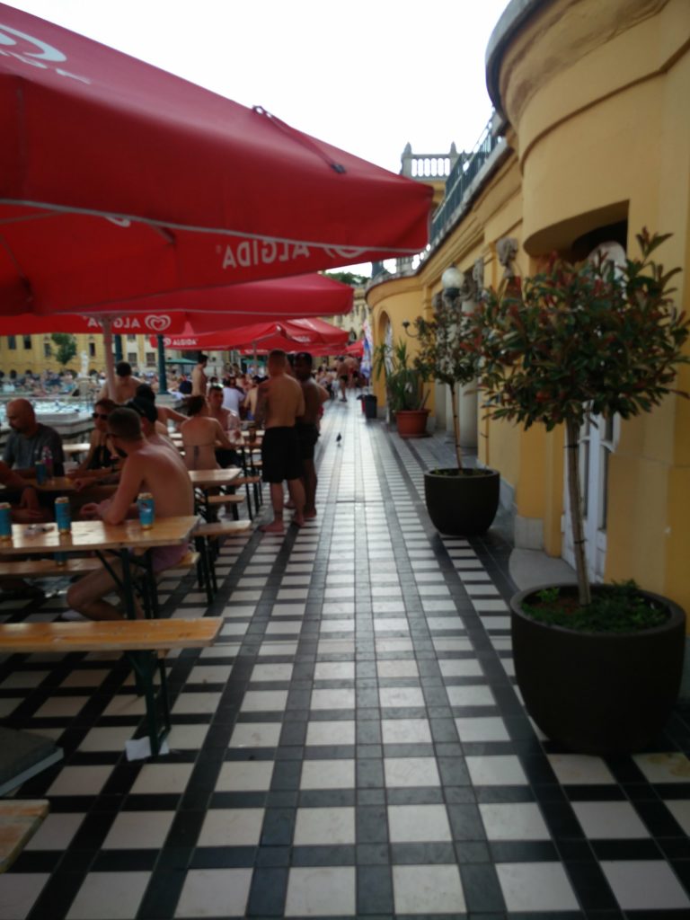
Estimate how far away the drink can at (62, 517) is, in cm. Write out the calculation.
Edge pixels: (61, 496), (64, 533)
True size ≈ 20.4 cm
Apparent size = √((64 - 61)² + (533 - 496)²) = 37 px
Focal length ≈ 680 px
Distance from the camera = focal length × true size / apparent size = 680 × 20.4 / 37 = 374.9 cm
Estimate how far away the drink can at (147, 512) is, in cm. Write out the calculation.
Edge pixels: (144, 492), (148, 528)
True size ≈ 19.5 cm
Apparent size = √((148 - 144)² + (528 - 492)²) = 36 px
Distance from the camera = focal length × true size / apparent size = 680 × 19.5 / 36 = 368.3 cm
